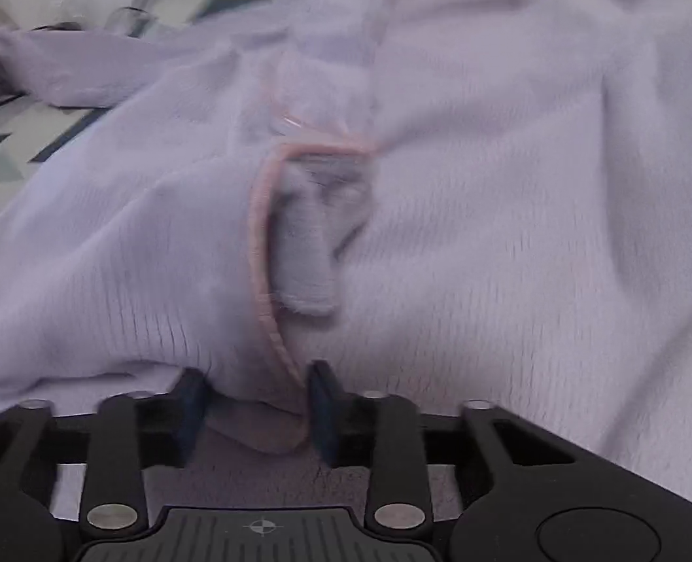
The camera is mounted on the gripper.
What's the z-distance of pixel column 519, row 288 from the camera (centimetres)?
~19.0 centimeters

What's the z-distance of pixel column 568, row 64 from the camera (centimetres)?
~26.6 centimeters

What's the z-distance of pixel column 519, row 122 from the camera (centimetres)?
~24.5 centimeters

What's the z-distance of pixel column 592, row 388 from the camera (centimetres)?
~15.7 centimeters

What's the z-distance of pixel column 335, row 53 from the camera (centimetres)?
~34.8 centimeters

What's the z-distance of pixel column 481, row 358 from the camera (centimetres)?
~17.3 centimeters

quick q: pixel column 578, row 320 under 9 centimeters from the cam? Reply YES or NO.
NO

